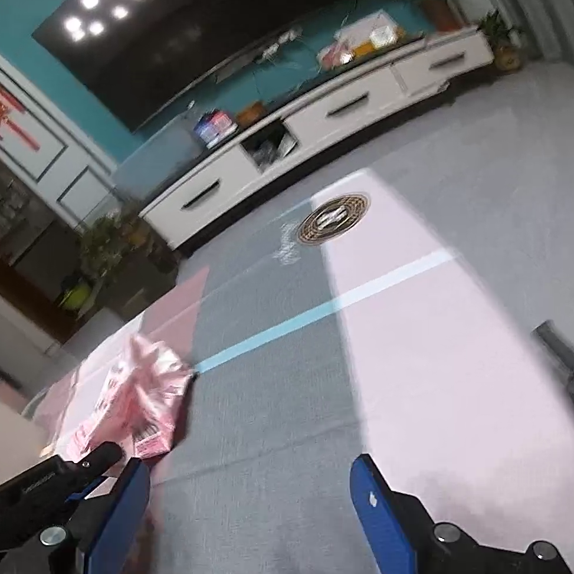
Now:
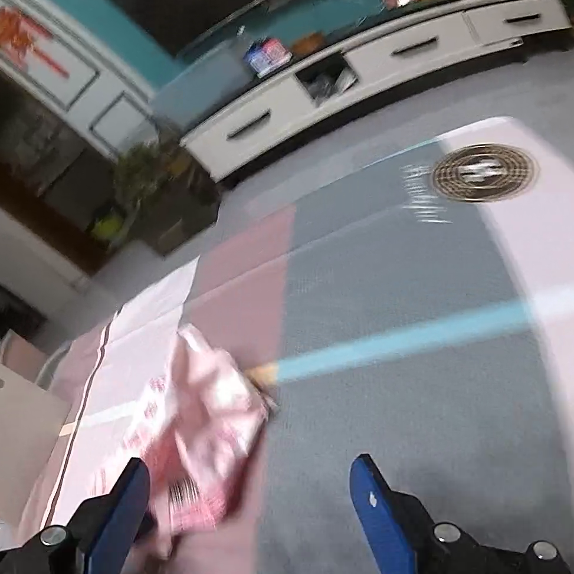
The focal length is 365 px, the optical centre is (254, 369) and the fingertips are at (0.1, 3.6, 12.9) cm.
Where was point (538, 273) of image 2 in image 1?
[347, 280]
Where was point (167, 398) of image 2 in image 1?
[126, 369]
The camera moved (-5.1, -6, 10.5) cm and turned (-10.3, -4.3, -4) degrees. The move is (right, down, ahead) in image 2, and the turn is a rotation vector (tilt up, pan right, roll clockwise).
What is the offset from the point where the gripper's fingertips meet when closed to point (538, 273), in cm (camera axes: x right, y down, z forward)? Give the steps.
Same point in image 1: (347, 280)
Lens distortion: too large to triangulate
Depth ≈ 14.3 cm
Right of the camera ≈ 14.9 cm
Down from the camera ≈ -5.1 cm
Offset = (right, down, depth) − fingertips = (14.9, -5.1, 14.3) − (0.1, 3.6, 12.9) = (14.8, -8.7, 1.4) cm
Between the fingers? no
